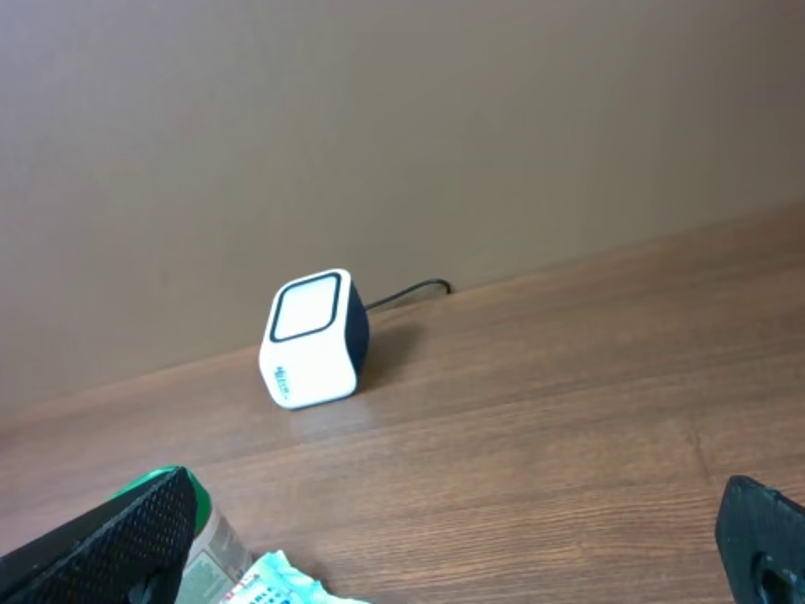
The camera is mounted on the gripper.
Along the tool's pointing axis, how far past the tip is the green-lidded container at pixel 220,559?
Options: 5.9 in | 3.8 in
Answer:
5.9 in
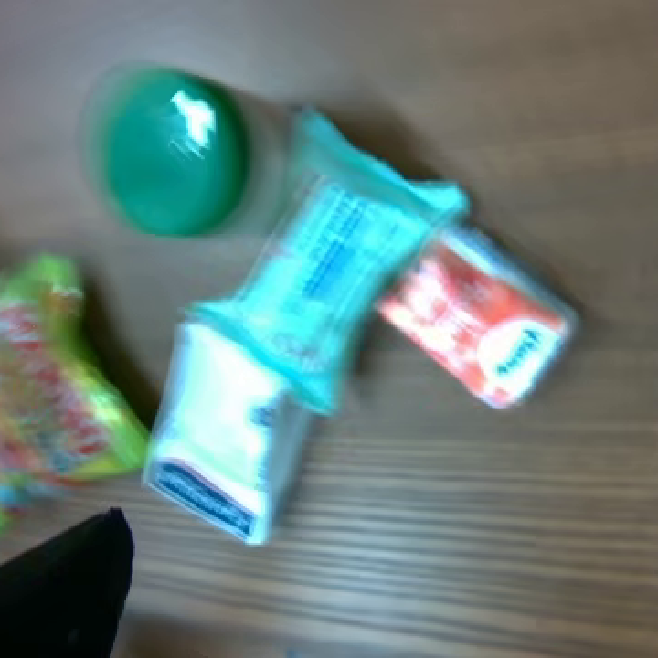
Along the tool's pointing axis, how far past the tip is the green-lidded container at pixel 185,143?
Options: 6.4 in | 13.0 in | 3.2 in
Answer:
6.4 in
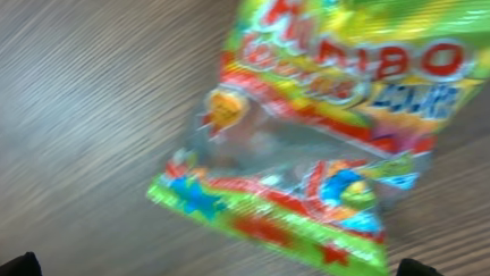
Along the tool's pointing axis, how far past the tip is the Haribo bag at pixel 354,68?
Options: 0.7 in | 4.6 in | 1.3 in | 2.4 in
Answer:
4.6 in
